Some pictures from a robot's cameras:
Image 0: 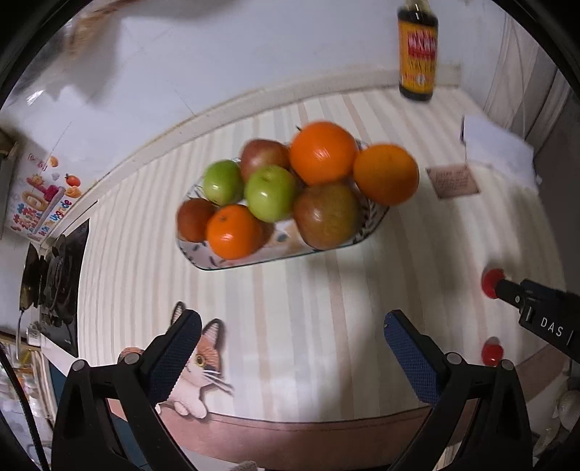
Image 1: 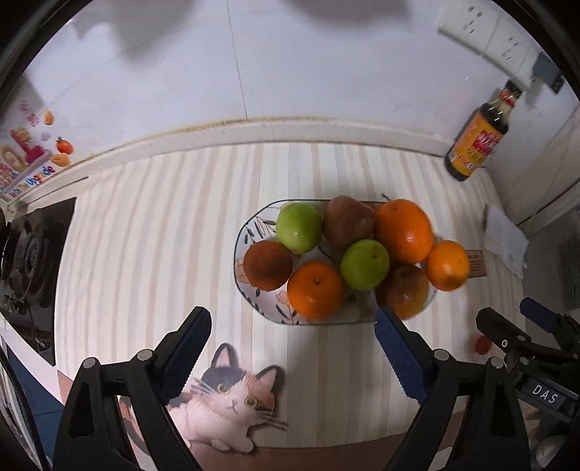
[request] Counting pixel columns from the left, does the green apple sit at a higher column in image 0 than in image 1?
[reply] No.
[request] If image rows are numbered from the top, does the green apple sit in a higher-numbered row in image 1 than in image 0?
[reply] Yes.
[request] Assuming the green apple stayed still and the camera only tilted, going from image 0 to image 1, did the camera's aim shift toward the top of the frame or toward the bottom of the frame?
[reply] Toward the top of the frame.
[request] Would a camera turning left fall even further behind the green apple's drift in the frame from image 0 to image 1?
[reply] Yes.
